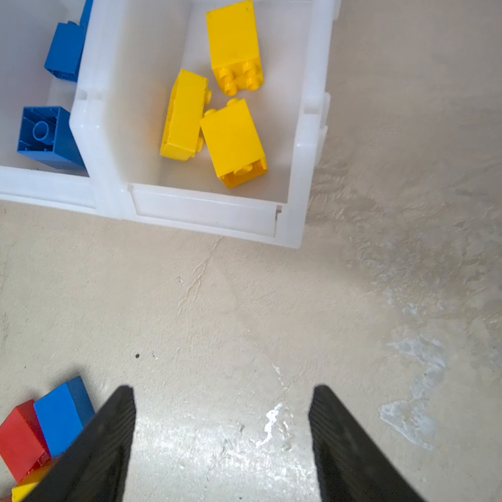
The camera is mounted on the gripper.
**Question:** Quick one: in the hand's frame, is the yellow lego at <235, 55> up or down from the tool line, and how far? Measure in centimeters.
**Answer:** up 9.2

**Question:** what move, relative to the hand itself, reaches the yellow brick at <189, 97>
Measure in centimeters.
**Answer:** left 2.0, then up 7.0, then forward 15.8

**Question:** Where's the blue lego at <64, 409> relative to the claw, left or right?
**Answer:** left

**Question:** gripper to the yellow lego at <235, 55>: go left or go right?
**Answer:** right

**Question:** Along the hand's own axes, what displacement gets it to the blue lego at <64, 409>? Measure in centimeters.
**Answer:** left 11.3, then down 12.2, then forward 8.5

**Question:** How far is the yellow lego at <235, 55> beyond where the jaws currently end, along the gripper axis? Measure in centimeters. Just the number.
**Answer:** 16.5

